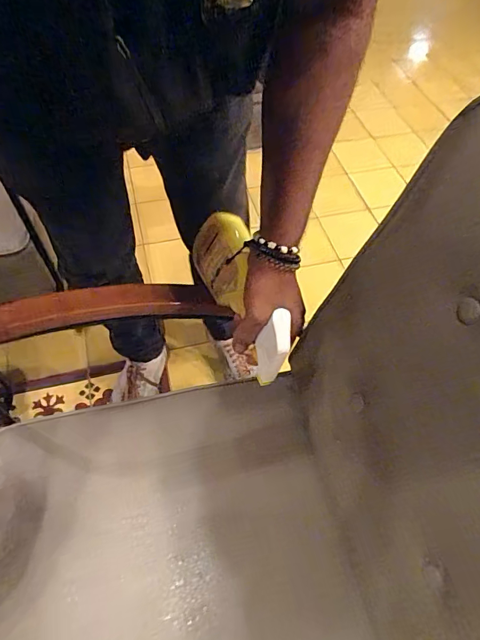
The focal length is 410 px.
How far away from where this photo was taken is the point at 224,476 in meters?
0.67

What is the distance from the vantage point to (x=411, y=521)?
0.46 metres

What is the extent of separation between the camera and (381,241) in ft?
1.58

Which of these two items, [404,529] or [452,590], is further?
[404,529]

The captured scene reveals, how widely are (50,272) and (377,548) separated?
886 millimetres

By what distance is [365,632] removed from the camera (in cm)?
53.6

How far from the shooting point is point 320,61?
36.2 cm

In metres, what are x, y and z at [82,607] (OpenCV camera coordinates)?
(-0.208, 0.381, 0.541)

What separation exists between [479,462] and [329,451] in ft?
0.78

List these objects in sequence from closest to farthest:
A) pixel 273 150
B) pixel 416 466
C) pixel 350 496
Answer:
pixel 273 150 < pixel 416 466 < pixel 350 496

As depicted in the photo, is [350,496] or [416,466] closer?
[416,466]

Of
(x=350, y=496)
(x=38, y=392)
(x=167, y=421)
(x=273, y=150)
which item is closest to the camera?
(x=273, y=150)

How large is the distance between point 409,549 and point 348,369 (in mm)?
219

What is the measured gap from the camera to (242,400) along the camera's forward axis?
694mm

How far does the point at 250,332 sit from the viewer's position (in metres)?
0.46

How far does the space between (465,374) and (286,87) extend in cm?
32.0

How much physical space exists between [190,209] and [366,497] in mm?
520

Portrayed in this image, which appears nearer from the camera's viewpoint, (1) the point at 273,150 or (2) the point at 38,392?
(1) the point at 273,150

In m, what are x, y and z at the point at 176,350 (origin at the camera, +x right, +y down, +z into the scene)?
(-0.176, 0.085, 1.127)

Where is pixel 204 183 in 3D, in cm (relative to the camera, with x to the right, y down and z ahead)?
(-5.9, -22.3, 66.6)

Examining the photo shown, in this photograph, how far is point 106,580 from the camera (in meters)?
0.56

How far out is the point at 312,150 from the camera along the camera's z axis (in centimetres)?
39.5

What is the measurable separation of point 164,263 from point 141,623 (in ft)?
2.66
